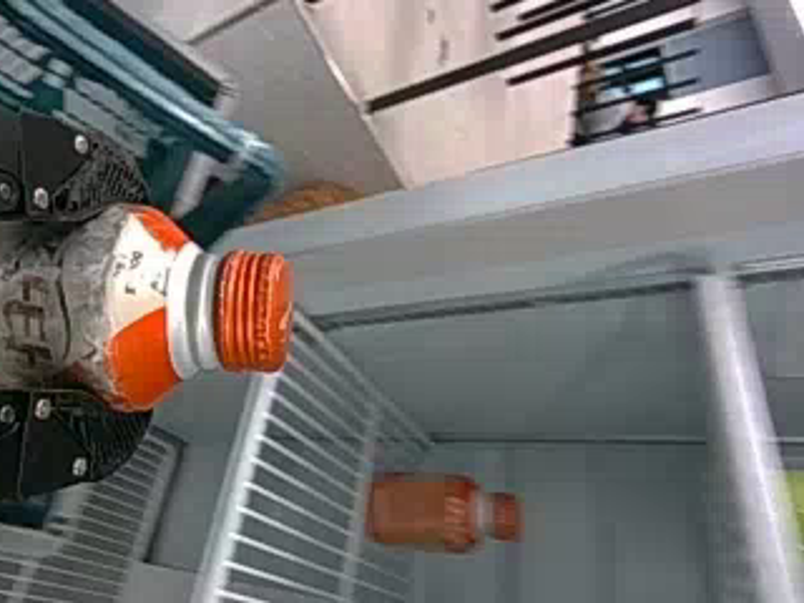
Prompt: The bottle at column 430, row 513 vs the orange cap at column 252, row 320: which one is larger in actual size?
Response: bottle

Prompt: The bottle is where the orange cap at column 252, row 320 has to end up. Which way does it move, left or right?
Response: right

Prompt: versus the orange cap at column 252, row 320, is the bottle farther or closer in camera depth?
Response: farther

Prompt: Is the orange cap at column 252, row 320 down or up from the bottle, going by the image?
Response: up

